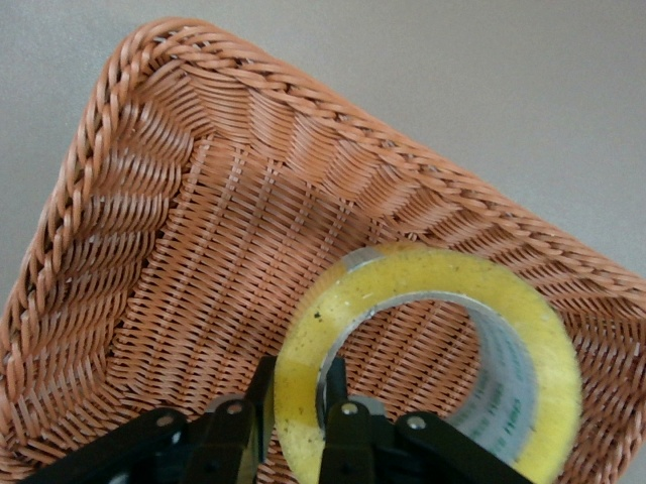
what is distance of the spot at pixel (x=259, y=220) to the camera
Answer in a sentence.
The camera is 23.7cm from the spot at pixel (x=259, y=220).
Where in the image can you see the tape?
(x=545, y=372)
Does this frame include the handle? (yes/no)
No.
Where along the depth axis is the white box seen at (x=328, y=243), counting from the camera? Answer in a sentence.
No white box in view, so I can't say.
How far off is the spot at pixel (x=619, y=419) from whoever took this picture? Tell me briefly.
Close to 23.8cm.
